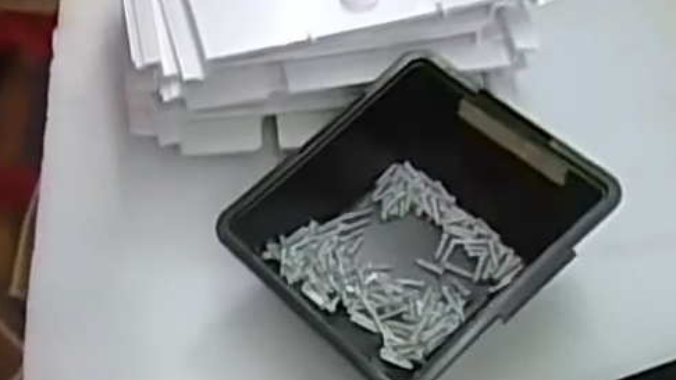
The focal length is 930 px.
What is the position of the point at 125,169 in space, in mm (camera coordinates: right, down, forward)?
(-115, -12, 493)

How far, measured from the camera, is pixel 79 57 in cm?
53.7

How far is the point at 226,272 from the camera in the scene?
1.522 ft

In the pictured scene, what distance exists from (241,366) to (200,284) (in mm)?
50

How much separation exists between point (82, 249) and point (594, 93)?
0.289 m

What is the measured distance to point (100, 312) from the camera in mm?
457

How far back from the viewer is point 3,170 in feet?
4.820

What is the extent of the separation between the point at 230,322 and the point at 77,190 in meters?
0.117

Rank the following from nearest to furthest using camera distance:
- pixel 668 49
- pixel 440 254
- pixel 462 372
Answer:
pixel 462 372 < pixel 440 254 < pixel 668 49

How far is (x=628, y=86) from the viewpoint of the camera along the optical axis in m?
0.551

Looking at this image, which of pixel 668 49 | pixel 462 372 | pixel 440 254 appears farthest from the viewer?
pixel 668 49

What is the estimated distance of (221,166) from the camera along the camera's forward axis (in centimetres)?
49.4

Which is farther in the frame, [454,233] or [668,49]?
[668,49]

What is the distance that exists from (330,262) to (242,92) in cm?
9.8

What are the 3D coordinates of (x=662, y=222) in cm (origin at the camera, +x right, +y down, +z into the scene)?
(16.0, 1.7, 50.3)

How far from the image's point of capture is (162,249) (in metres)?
0.474

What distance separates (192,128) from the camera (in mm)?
490

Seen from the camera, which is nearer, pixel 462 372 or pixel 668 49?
pixel 462 372

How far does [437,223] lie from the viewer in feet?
1.604

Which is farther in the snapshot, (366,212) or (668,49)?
(668,49)

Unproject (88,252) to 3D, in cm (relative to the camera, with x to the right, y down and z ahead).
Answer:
(-13.2, 3.3, 47.4)

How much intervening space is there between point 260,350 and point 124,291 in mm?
80

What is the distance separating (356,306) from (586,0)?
0.245 m
